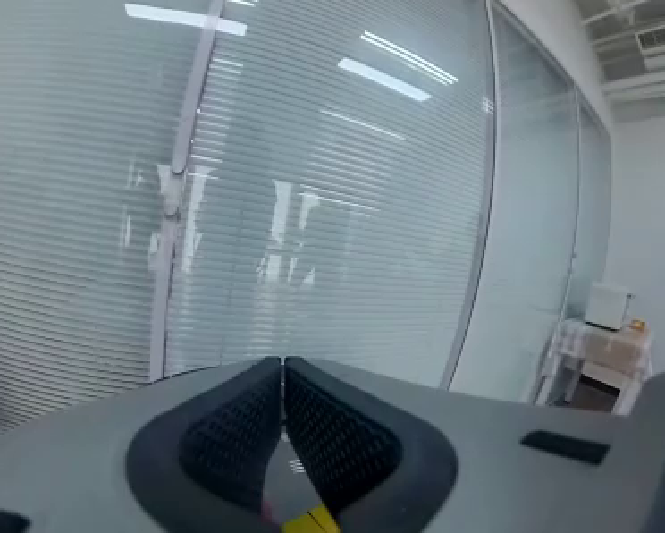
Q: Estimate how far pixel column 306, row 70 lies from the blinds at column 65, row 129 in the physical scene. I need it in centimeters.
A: roughly 61.7 centimeters
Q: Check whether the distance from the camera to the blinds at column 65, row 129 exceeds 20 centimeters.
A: yes
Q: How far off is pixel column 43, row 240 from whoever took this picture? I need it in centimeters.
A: roughly 39.8 centimeters
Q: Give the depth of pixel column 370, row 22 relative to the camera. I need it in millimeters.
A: roughly 636 millimeters
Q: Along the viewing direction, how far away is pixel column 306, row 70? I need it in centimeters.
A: roughly 59.0 centimeters
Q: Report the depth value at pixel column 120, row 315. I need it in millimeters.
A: roughly 527 millimeters
